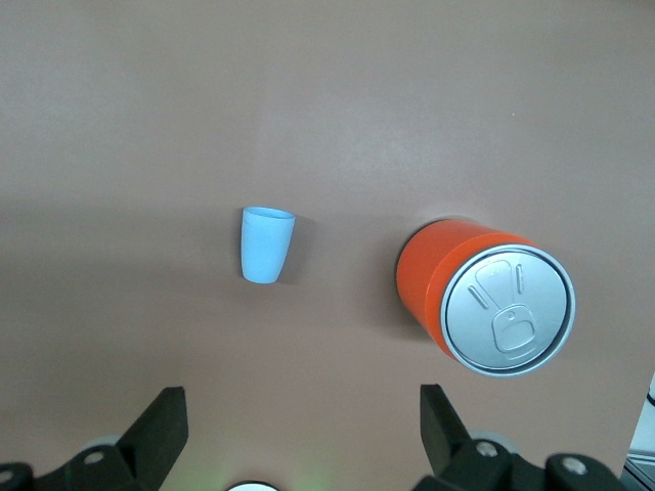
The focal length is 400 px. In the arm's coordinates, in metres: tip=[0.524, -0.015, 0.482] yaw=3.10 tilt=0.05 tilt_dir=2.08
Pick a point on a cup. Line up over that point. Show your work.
Cup: pixel (267, 227)
Where the gripper would land: (313, 237)
Offset right in the image: about -0.064 m
Offset up in the image: about 0.023 m
Image right, in the arm's axes = (cos(yaw), sin(yaw)) = (cos(3.10), sin(3.10)) = (-0.999, 0.042)
Image up, in the arm's axes = (-sin(yaw), cos(yaw)) = (-0.042, -0.999)
Move = offset right * image right + offset up * image up = -0.064 * (-0.999, 0.042) + 0.023 * (-0.042, -0.999) = (0.063, -0.026) m
Target = tip + move = (0.524, -0.015) + (0.063, -0.026) = (0.587, -0.041) m
Distance to move = sqrt(0.063^2 + (-0.026)^2) = 0.068 m
Lined up already (within 0.02 m)? 0.068 >= 0.02, so no
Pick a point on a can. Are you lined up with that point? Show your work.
Can: pixel (492, 297)
Where the gripper would land: (313, 237)
Offset right in the image: about 0.214 m
Offset up in the image: about -0.049 m
Image right, in the arm's axes = (cos(yaw), sin(yaw)) = (cos(3.10), sin(3.10)) = (-0.999, 0.042)
Image up, in the arm's axes = (-sin(yaw), cos(yaw)) = (-0.042, -0.999)
Move = offset right * image right + offset up * image up = 0.214 * (-0.999, 0.042) + (-0.049) * (-0.042, -0.999) = (-0.212, 0.058) m
Target = tip + move = (0.524, -0.015) + (-0.212, 0.058) = (0.312, 0.043) m
Distance to move = sqrt((-0.212)^2 + 0.058^2) = 0.220 m
Lined up (within 0.02 m)? 0.220 >= 0.02, so no
